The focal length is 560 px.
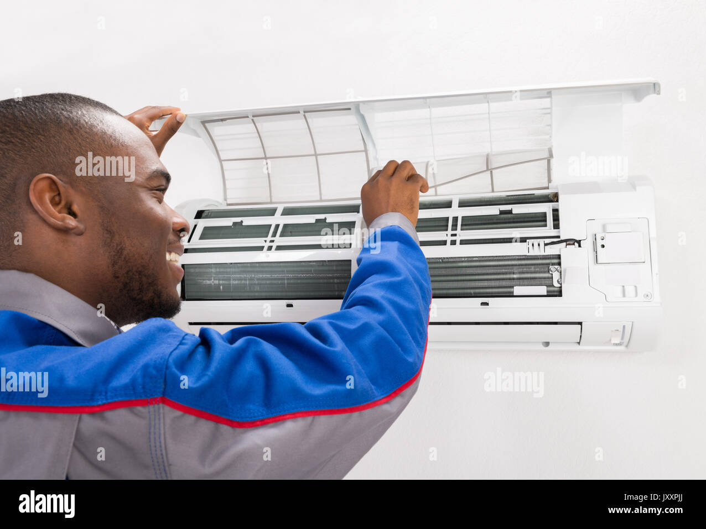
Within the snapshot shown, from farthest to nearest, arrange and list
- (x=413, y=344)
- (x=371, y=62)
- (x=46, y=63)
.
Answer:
(x=46, y=63) → (x=371, y=62) → (x=413, y=344)

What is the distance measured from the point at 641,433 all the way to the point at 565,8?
3.56ft

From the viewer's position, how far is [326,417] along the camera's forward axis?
0.63 meters

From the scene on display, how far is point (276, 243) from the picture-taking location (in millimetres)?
1236

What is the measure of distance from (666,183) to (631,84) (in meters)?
0.43

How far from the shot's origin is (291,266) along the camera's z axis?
1.21m

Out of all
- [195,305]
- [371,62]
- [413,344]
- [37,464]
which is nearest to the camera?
[37,464]

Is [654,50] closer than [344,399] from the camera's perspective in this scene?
No

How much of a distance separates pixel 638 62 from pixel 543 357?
2.55 ft

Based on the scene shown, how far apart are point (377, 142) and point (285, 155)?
0.22 m

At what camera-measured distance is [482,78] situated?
59.1 inches

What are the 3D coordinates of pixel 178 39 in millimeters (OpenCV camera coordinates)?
(-538, -696, 1743)

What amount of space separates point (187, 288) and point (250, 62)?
30.3 inches

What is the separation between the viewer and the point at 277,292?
1.23 metres

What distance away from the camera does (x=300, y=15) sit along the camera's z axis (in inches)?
64.1

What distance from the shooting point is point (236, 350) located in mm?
638

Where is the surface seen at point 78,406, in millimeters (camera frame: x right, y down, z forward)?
(-280, 145, 575)

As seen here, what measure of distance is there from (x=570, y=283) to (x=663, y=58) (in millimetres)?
702

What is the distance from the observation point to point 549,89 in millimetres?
1075

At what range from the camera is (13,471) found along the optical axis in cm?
58

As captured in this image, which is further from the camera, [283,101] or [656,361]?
[283,101]

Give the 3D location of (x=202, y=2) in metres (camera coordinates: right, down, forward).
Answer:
(-0.46, -0.80, 1.72)
